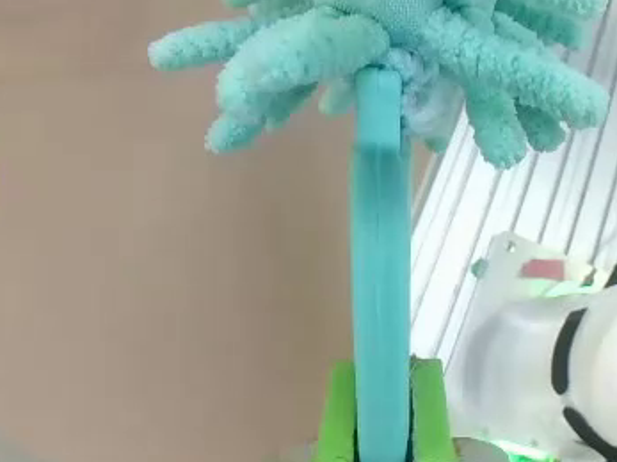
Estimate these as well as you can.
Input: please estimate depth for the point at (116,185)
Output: Around 44.4cm.
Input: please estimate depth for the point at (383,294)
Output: Around 10.6cm.
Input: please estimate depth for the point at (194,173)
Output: Around 44.9cm.
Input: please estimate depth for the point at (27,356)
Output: Around 41.3cm.
